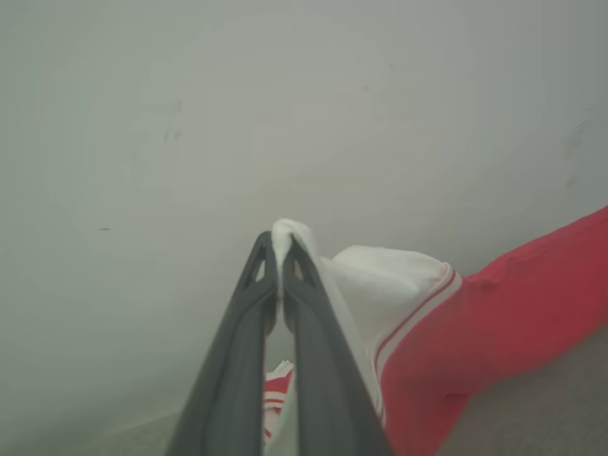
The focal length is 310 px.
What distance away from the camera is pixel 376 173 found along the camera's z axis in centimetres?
46.9

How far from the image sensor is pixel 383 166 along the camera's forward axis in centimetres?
46.8

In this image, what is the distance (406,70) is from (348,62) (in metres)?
0.09

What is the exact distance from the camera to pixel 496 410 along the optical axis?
0.27 meters

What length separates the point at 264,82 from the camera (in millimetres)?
379

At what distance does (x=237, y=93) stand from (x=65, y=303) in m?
0.37

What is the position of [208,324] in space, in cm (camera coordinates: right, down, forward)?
(-15.1, 15.2, 48.4)

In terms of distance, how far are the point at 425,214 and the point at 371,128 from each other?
18.0cm

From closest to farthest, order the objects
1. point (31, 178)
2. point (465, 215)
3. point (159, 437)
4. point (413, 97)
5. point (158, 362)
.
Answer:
point (159, 437) < point (31, 178) < point (413, 97) < point (158, 362) < point (465, 215)

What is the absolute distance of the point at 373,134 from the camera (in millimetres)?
446

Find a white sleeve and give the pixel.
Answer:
(387, 279)

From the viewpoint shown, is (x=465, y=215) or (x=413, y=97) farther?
(x=465, y=215)

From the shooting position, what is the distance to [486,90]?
46.9 centimetres

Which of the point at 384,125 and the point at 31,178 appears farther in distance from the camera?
the point at 384,125

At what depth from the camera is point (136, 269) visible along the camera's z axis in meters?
0.42

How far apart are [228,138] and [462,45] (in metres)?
0.36

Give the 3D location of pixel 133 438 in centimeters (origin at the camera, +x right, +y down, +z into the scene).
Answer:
(-16.5, 20.6, 29.2)

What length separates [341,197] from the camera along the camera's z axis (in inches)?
18.43
